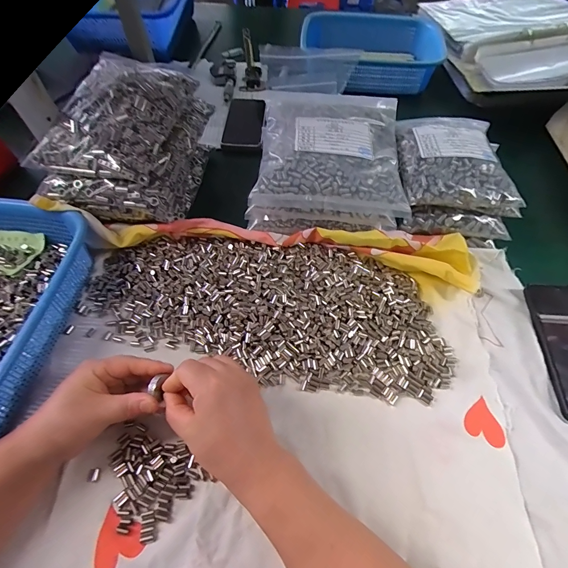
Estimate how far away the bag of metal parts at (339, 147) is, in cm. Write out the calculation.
Opposite edges: (248, 205), (409, 205)
Actual span ~ 22.0 cm
Span in the image = 409 - 248 = 161 px
Focal length ~ 330 px
Distance from the camera = focal length * actual span / span in the image = 330 * 22.0 / 161 = 45.1 cm
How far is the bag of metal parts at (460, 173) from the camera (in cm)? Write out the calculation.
Opposite edges: (402, 183), (514, 184)
Actual span ~ 15.1 cm
Span in the image = sqrt((514 - 402)**2 + (184 - 183)**2) = 112 px
Distance from the camera = focal length * actual span / span in the image = 330 * 15.1 / 112 = 44.5 cm
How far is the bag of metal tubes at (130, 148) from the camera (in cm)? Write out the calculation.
Opposite edges: (37, 143), (191, 206)
Actual span ~ 22.4 cm
Span in the image = sqrt((191 - 37)**2 + (206 - 143)**2) = 166 px
Distance from the camera = focal length * actual span / span in the image = 330 * 22.4 / 166 = 44.5 cm
